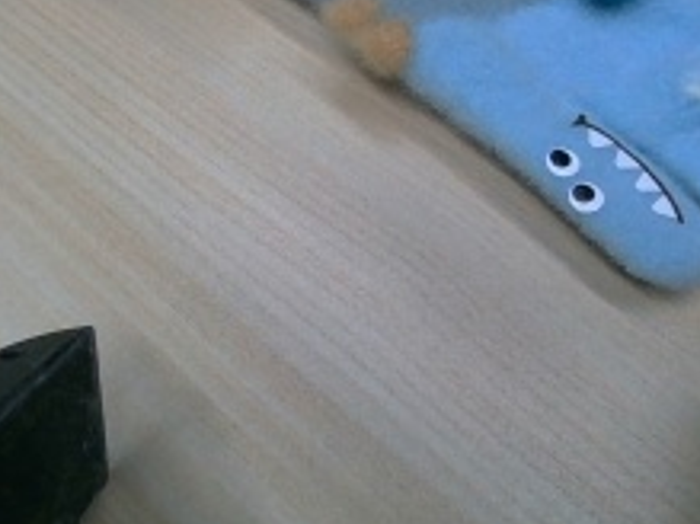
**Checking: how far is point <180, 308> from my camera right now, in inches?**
I'd estimate 4.4 in.

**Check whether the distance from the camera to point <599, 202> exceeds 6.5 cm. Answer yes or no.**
yes

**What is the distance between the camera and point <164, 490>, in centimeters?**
About 9.6 cm.

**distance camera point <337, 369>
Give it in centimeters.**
That's 10.6 cm.

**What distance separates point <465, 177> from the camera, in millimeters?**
124 mm or so.

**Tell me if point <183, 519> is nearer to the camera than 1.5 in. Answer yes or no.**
no

